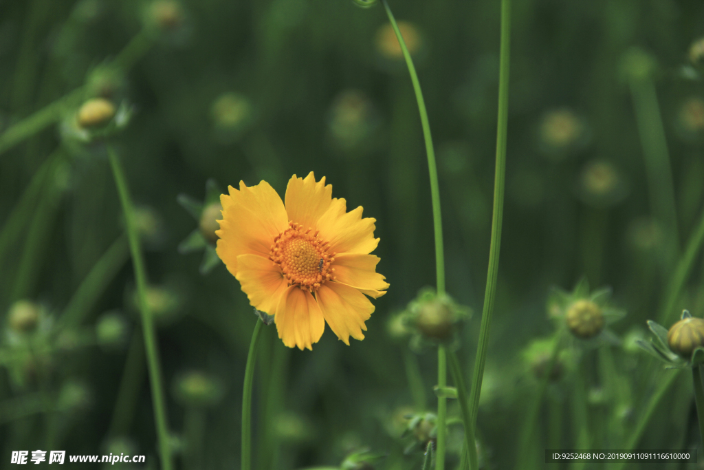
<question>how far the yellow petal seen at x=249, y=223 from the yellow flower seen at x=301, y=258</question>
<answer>1.5cm</answer>
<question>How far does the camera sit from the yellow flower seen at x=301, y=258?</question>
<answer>18.2cm</answer>
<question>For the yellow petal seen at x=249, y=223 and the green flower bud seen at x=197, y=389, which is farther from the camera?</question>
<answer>the green flower bud</answer>
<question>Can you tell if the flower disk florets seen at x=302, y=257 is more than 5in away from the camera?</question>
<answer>yes</answer>
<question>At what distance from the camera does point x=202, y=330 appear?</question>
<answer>34.6cm</answer>
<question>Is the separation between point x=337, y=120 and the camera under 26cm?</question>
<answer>no</answer>
